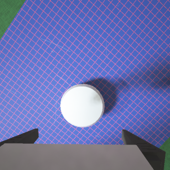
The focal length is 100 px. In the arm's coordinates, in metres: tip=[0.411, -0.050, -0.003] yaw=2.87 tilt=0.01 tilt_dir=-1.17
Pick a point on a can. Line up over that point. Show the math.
Can: pixel (82, 105)
Spot straight below the gripper: (84, 114)
Gap right in the picture: about -0.004 m
Gap up in the picture: about 0.018 m
Picture right, in the arm's axes = (cos(yaw), sin(yaw)) = (cos(2.87), sin(2.87)) = (-0.963, 0.268)
Picture up, in the arm's axes = (-sin(yaw), cos(yaw)) = (-0.268, -0.963)
Move = gap right * picture right + gap up * picture up = -0.004 * (-0.963, 0.268) + 0.018 * (-0.268, -0.963) = (-0.001, -0.018) m
New position = tip + move = (0.411, -0.050) + (-0.001, -0.018) = (0.410, -0.068) m
Distance to move = sqrt((-0.001)^2 + (-0.018)^2) = 0.018 m
Lined up to begin with (within 0.02 m)? 0.018 < 0.02, so yes
